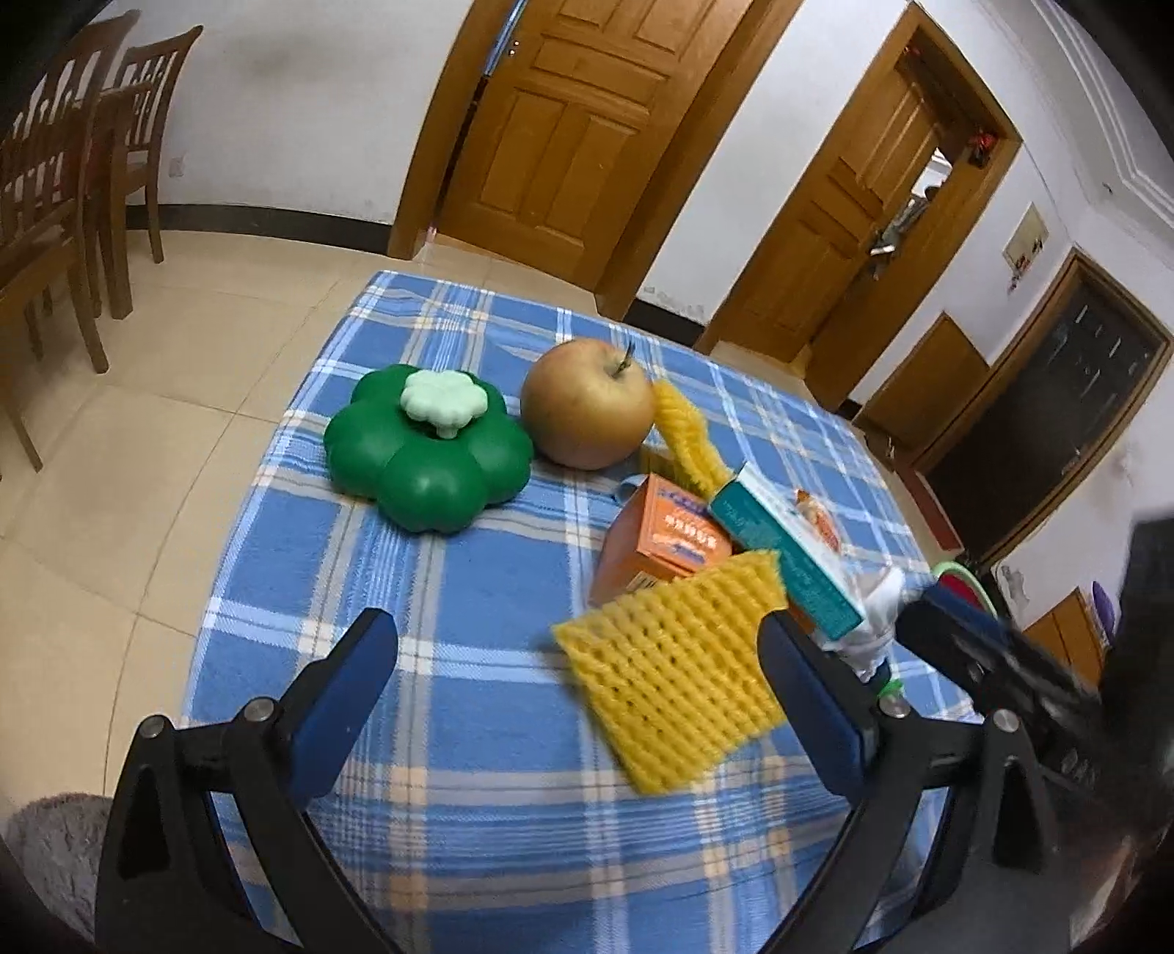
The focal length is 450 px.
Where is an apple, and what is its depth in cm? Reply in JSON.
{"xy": [588, 402], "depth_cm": 20.1}
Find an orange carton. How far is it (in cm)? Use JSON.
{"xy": [662, 534], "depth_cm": 16.7}
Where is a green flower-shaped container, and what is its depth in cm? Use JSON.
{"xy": [425, 481], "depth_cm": 16.5}
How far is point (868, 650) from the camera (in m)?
0.188
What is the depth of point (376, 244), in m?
1.371
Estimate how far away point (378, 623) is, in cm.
9.6
